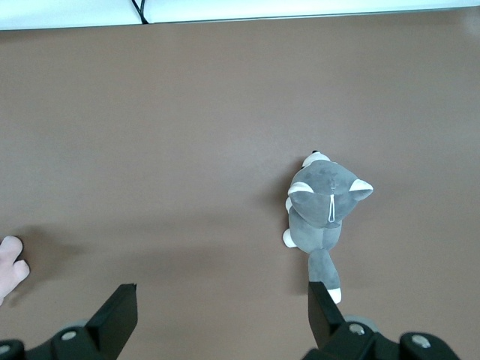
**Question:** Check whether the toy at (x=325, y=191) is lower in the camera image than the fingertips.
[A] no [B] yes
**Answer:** [A]

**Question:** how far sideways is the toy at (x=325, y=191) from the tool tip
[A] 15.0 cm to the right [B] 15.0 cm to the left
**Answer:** [A]

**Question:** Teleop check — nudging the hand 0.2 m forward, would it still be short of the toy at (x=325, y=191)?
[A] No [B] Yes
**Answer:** [B]

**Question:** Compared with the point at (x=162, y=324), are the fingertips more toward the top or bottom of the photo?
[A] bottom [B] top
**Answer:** [B]

